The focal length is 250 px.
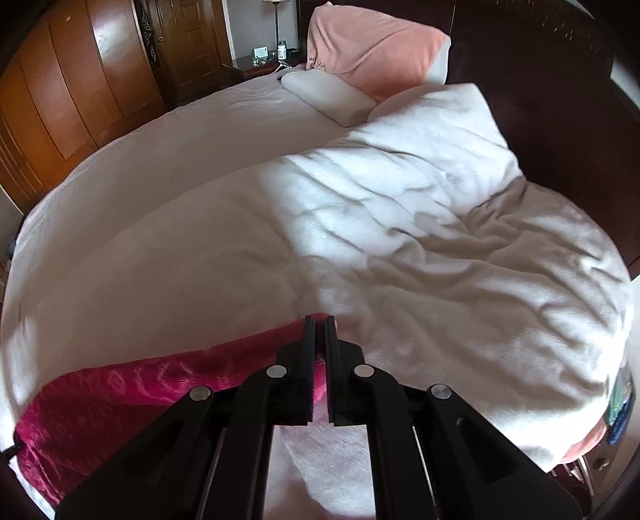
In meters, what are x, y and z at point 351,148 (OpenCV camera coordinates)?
(0.052, -0.183, 0.370)

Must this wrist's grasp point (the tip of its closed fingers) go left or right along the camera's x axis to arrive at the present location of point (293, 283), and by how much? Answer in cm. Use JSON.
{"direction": "left", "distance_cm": 3.2}

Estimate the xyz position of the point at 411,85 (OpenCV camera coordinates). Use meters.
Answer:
(0.262, -0.499, 0.535)

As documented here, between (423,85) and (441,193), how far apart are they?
1.186 feet

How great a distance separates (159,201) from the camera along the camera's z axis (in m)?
0.562

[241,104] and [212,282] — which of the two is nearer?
[212,282]

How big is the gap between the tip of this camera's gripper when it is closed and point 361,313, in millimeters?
148

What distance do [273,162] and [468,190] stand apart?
0.322m

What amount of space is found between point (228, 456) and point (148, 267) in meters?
0.328

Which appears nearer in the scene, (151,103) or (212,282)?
(212,282)

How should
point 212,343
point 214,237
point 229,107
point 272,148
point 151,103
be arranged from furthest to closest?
1. point 151,103
2. point 229,107
3. point 272,148
4. point 214,237
5. point 212,343

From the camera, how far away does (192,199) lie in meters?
0.333

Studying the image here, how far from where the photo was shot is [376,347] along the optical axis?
0.749 feet

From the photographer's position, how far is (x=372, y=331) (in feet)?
0.808

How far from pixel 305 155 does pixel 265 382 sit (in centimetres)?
36.6

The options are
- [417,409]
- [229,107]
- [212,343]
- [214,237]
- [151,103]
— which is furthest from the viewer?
[151,103]

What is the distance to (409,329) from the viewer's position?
0.779 feet

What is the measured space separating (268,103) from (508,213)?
0.888 metres

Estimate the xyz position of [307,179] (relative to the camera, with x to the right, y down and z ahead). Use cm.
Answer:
(-1.8, -12.0, 34.8)

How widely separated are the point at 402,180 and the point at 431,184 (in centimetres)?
5.0

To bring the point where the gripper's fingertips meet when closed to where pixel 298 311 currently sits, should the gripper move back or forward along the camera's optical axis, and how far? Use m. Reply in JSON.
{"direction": "forward", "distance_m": 0.145}

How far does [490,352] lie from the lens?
0.196 meters

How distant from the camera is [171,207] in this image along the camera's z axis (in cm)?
32.8

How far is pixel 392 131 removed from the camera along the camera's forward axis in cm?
36.2

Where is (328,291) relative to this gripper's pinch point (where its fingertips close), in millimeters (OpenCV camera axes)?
(10, -2, 156)

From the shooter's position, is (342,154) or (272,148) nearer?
(342,154)

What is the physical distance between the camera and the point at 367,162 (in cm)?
35.6
